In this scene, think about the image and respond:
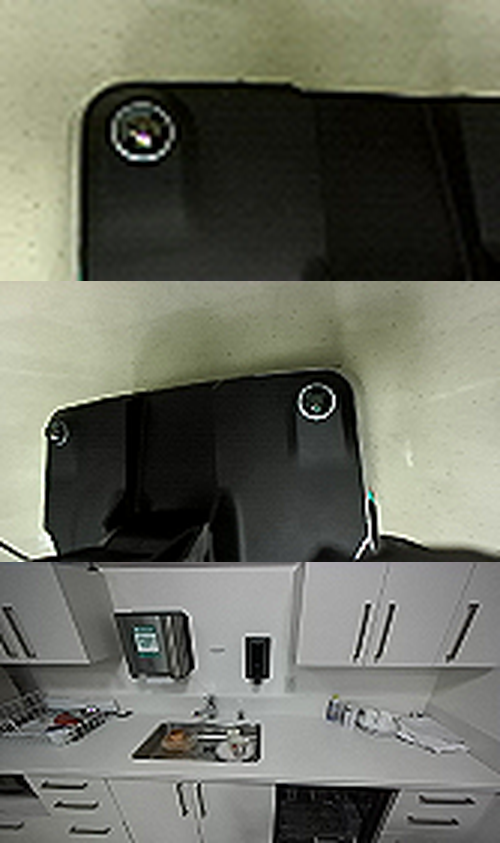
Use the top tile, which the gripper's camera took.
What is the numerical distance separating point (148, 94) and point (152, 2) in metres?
0.368

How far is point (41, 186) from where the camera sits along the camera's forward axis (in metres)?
0.669

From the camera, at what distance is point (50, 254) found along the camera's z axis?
25.84 inches

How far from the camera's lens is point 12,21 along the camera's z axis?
0.699m

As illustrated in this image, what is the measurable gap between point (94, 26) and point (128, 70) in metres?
0.081

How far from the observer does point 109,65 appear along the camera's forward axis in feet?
2.343

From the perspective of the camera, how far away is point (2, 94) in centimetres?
67.9

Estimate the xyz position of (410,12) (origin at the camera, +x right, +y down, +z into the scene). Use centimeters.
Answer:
(32.2, -25.9, 87.5)

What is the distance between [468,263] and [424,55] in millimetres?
506

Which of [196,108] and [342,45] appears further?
[342,45]

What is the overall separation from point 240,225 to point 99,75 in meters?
0.400

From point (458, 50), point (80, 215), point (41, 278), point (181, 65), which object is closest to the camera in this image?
point (80, 215)

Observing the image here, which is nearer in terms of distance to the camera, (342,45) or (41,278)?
(41,278)

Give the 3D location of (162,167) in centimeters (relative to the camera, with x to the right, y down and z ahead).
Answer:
(-8.0, 2.5, 42.4)

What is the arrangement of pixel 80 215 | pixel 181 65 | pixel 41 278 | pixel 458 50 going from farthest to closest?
pixel 458 50, pixel 181 65, pixel 41 278, pixel 80 215

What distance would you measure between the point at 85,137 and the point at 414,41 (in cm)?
68.6

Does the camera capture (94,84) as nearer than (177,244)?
No

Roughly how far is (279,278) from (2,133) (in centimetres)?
47.6

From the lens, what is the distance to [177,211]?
419 mm

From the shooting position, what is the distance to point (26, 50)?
69.5 cm

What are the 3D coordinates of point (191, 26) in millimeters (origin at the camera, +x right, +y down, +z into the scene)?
(-93, -186, 756)

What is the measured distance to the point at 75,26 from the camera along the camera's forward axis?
0.714 meters

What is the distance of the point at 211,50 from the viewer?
2.485 feet
